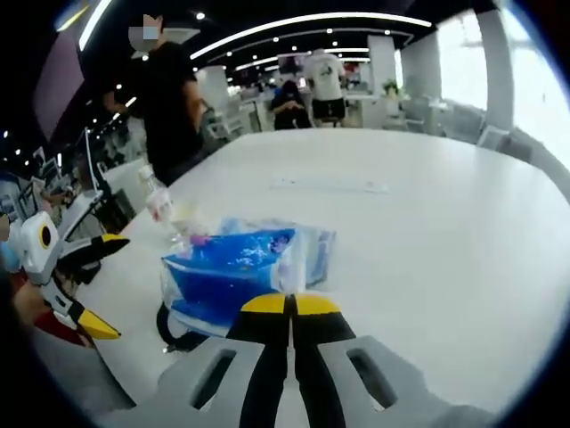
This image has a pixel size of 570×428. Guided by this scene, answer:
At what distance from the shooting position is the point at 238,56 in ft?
13.16

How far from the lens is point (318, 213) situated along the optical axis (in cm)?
37.3

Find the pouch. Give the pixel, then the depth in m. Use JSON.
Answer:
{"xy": [313, 250], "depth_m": 0.285}

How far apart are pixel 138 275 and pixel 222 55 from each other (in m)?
5.96

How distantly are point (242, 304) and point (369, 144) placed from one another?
28.53 inches

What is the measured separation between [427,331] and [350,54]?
6.20m

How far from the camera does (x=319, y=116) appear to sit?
2.41 m

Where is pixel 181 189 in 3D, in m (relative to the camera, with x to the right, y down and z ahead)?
(-0.385, -0.076, 0.597)

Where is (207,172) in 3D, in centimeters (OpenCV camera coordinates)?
(-31.5, -14.8, 67.2)

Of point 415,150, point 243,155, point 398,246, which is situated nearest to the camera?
point 398,246

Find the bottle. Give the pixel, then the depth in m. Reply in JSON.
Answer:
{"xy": [158, 203], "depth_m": 0.314}

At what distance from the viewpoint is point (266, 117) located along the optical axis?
368.0 cm

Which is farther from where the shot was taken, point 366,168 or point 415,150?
point 415,150

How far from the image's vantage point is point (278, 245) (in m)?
0.16

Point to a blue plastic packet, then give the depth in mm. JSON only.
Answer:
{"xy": [233, 275], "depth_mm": 126}

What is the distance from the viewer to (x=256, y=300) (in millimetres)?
97

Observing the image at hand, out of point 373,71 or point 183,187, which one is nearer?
point 183,187

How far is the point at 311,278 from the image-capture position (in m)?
0.25

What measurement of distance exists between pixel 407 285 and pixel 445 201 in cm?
26.7

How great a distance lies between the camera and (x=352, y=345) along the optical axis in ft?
0.18

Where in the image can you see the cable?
[164, 326]
